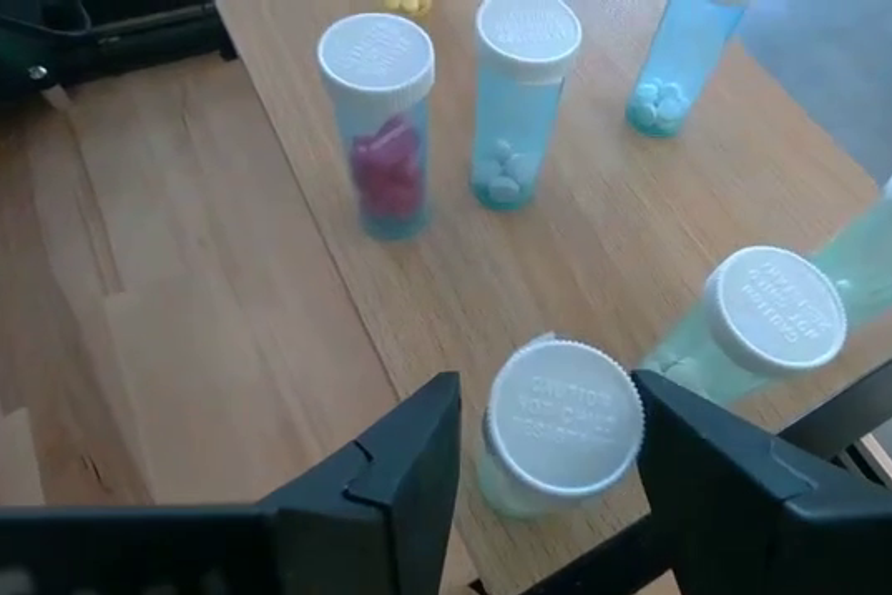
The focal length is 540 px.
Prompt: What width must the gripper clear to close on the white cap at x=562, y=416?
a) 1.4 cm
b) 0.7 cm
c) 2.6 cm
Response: c) 2.6 cm

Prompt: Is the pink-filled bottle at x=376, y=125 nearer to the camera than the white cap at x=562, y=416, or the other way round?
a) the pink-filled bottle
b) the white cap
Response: b) the white cap

